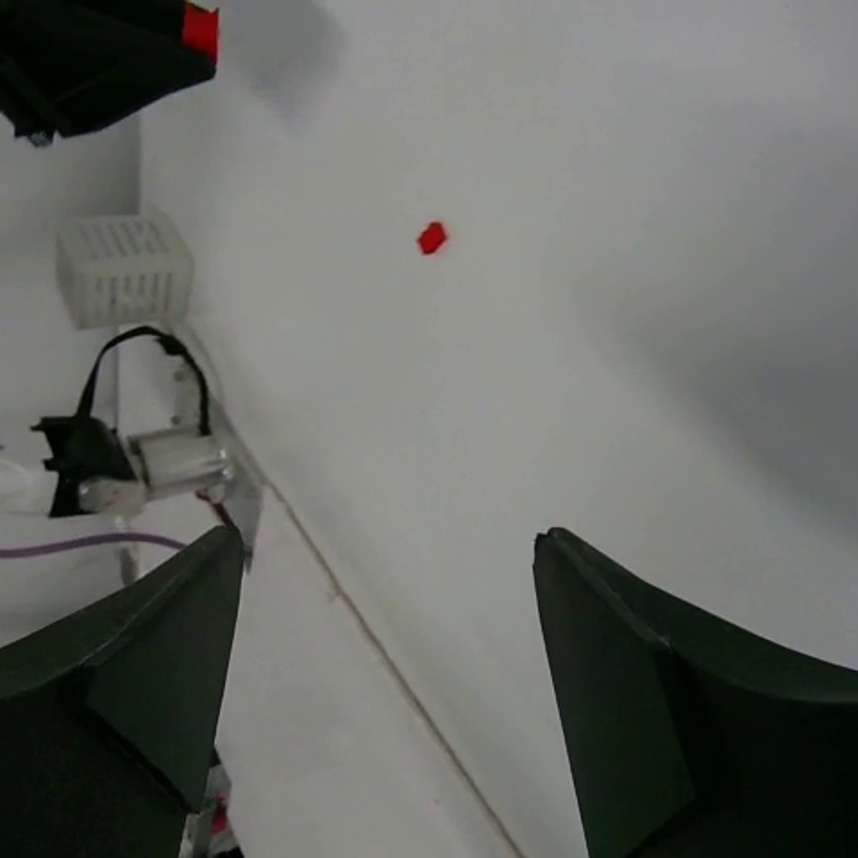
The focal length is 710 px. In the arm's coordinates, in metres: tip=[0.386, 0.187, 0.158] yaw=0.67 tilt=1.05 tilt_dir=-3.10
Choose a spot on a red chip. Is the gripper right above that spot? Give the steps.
Red chip: pixel (433, 236)
Where the gripper would land: (789, 408)
Error right in the picture ≈ -0.197 m
Error up in the picture ≈ 0.051 m
Picture right, in the arm's axes = (cos(yaw), sin(yaw)) = (cos(0.67), sin(0.67)) = (0.784, 0.621)
Picture up, in the arm's axes = (-sin(yaw), cos(yaw)) = (-0.621, 0.784)
Move = error right * picture right + error up * picture up = -0.197 * (0.784, 0.621) + 0.051 * (-0.621, 0.784) = (-0.186, -0.082) m
New position = tip + move = (0.386, 0.187) + (-0.186, -0.082) = (0.200, 0.105) m
Distance to move = sqrt((-0.186)^2 + (-0.082)^2) = 0.203 m
Lined up (within 0.02 m)? 0.203 >= 0.02, so no
